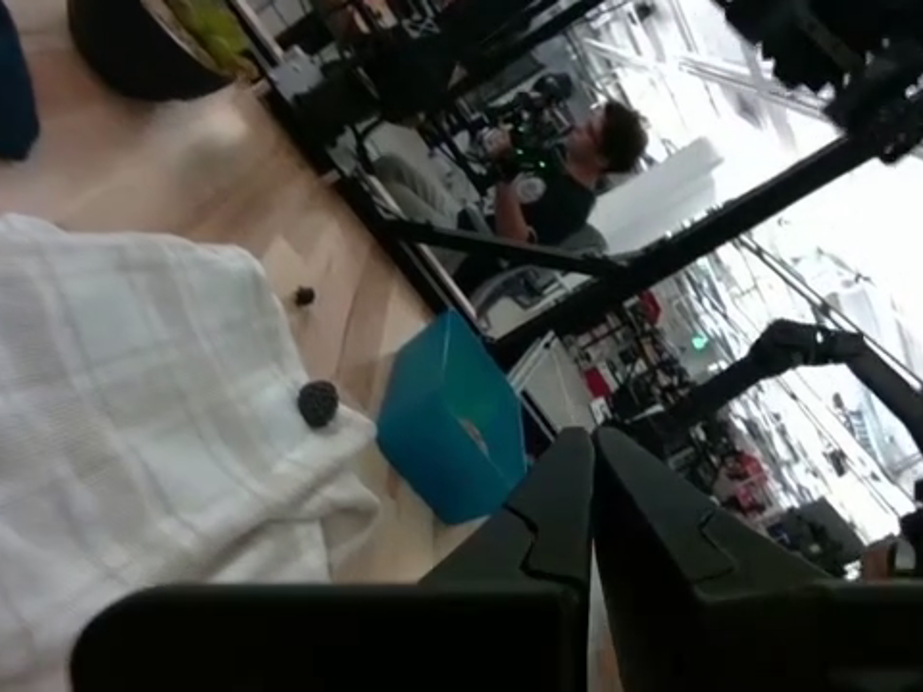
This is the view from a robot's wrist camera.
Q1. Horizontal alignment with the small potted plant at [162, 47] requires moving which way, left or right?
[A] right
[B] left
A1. B

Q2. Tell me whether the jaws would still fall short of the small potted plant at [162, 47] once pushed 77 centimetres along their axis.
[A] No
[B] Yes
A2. A

